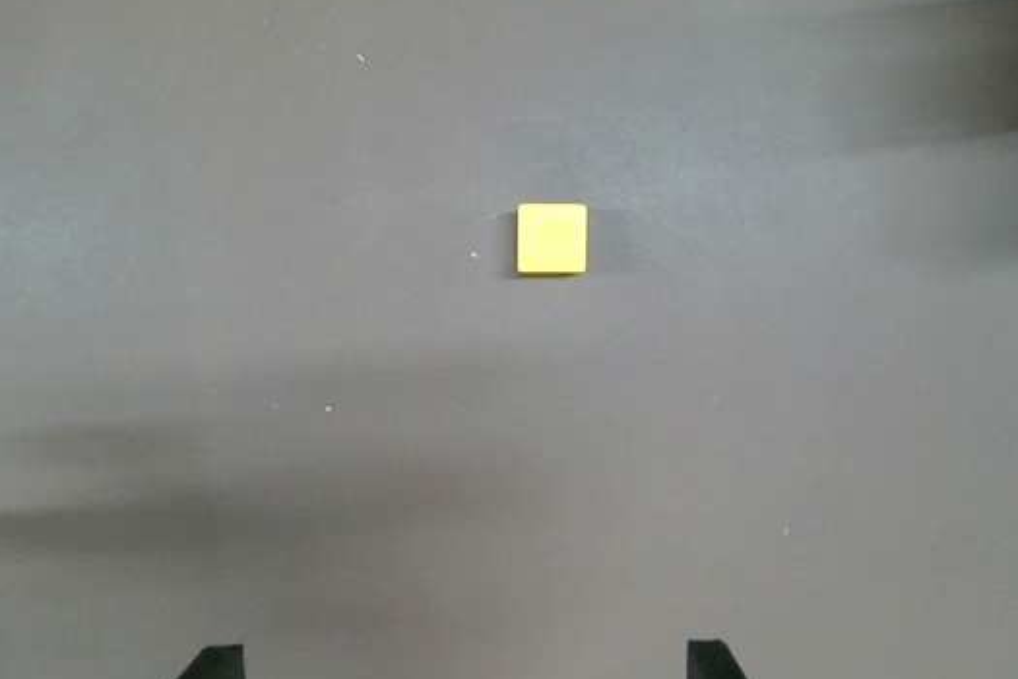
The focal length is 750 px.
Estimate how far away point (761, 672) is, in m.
0.643
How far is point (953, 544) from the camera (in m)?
0.619
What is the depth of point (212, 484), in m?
0.628
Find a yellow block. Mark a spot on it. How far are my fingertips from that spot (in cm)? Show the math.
Where the fingertips would meet: at (467, 656), depth ≈ 16.4 cm
Yellow block: at (547, 226), depth ≈ 53.9 cm
Ahead = object depth - fingertip depth = 53.9 - 16.4 = 37.5 cm
Right of the fingertips ≈ 3.3 cm
Down from the fingertips ≈ -17.2 cm
Total distance = √(ahead² + right² + down²) = √(37.5² + 3.3² + (-17.2)²) = 41.4 cm
